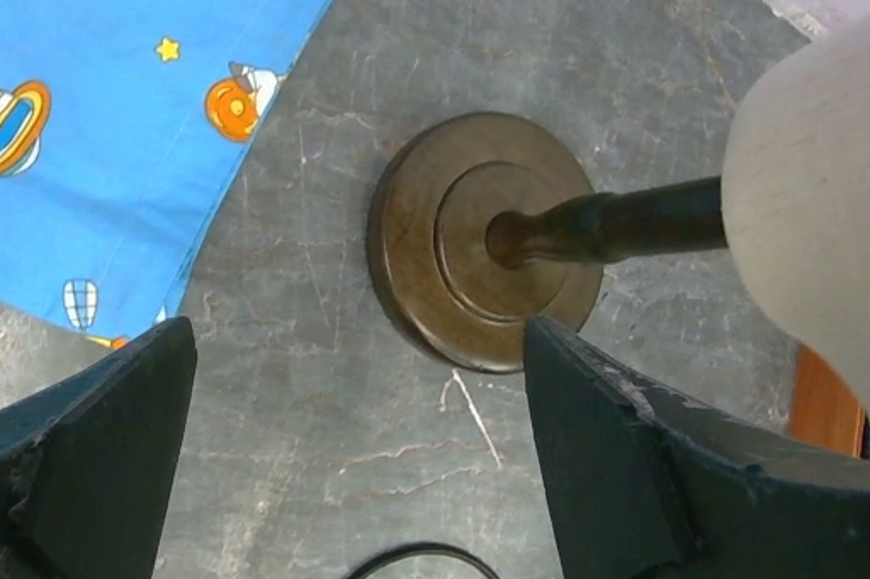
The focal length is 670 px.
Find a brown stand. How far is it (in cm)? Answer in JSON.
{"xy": [481, 248], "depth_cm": 37.3}
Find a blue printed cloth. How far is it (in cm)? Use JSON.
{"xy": [58, 58], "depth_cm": 30.6}
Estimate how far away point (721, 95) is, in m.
0.495
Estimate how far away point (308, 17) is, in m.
0.362
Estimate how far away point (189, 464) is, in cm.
33.0
